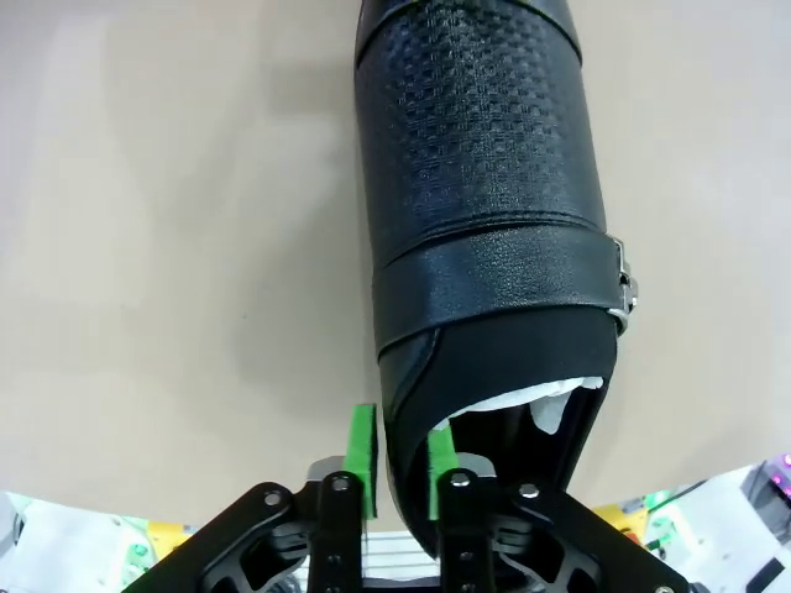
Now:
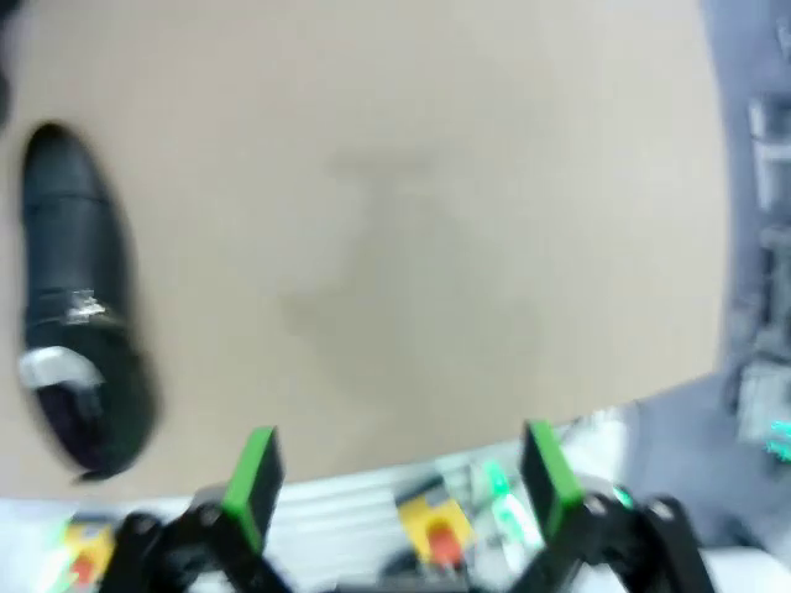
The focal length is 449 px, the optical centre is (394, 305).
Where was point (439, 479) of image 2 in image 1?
hidden
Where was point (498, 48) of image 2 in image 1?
out of view
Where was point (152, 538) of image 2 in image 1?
on the gripper
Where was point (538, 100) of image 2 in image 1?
out of view
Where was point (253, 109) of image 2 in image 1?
[739, 47]
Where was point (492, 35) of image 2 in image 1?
out of view
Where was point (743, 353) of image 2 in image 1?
hidden
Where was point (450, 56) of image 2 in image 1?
out of view
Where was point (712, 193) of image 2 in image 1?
out of view
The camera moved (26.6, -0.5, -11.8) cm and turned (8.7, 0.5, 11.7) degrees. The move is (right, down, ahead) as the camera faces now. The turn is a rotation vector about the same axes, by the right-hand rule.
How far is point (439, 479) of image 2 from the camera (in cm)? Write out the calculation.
Match in image 1: hidden, so can't triangulate
Estimated depth ≈ 56.5 cm
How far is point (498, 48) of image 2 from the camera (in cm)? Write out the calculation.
Match in image 1: out of view, so can't triangulate
Estimated depth ≈ 32.8 cm
